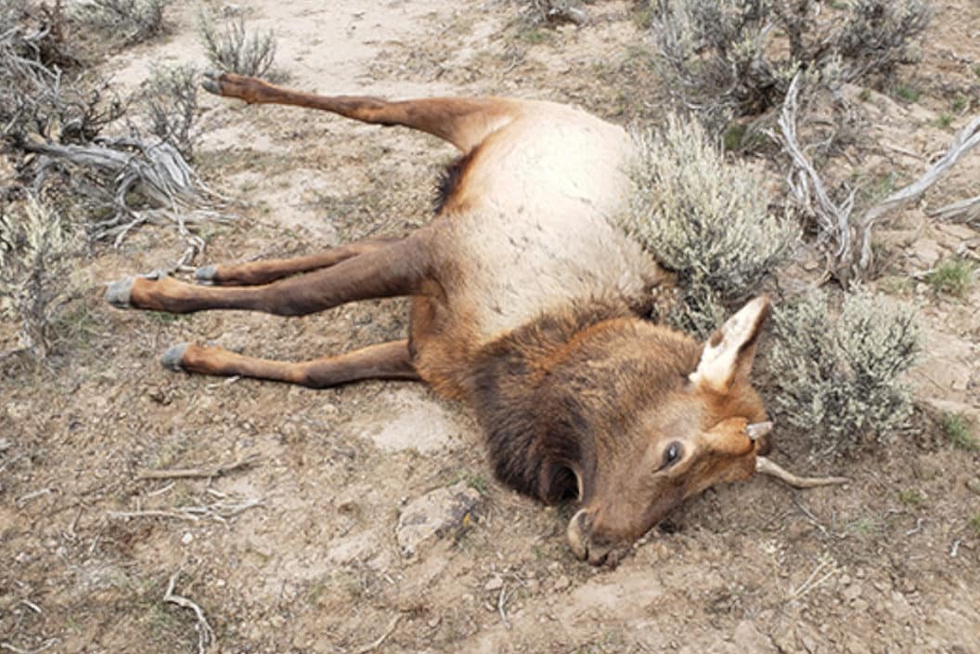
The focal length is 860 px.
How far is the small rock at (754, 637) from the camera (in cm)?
297.9
